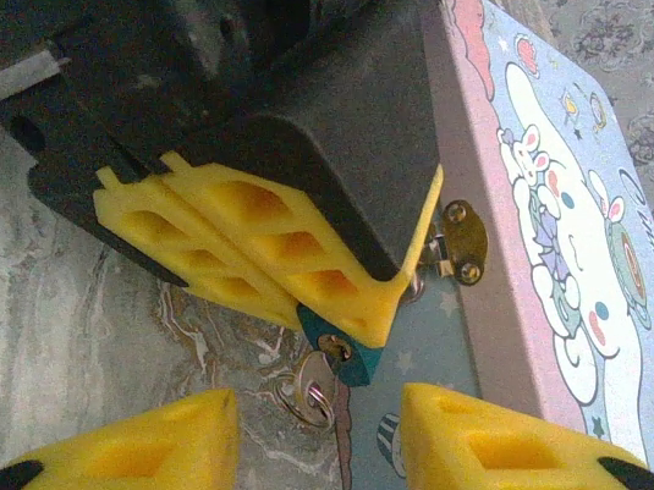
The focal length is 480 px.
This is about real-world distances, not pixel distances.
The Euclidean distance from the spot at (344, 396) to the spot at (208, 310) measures 5.2 cm.
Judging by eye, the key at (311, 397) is 15.7 cm from the camera.
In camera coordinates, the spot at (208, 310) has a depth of 14.3 cm.
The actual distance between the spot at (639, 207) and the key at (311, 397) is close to 15.2 cm.
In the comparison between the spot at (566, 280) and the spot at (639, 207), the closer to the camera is the spot at (566, 280).
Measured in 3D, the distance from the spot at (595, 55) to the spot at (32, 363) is 52.9 cm.
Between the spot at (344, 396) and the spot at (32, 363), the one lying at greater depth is the spot at (344, 396).
